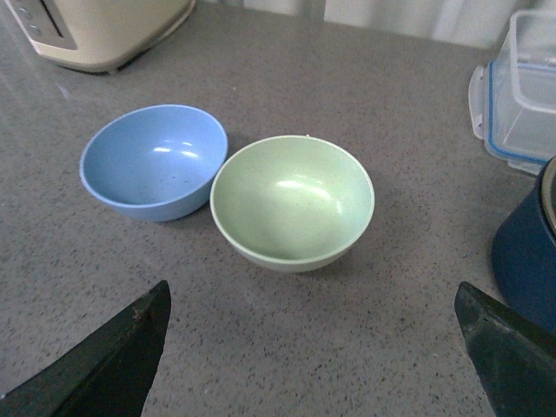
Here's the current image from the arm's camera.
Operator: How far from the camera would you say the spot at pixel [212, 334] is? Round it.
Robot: 27 cm.
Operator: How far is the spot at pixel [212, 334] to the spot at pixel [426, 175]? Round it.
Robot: 27 cm.
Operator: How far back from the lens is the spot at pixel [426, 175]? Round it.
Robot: 37 cm.
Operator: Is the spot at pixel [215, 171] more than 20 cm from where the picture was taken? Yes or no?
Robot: Yes.
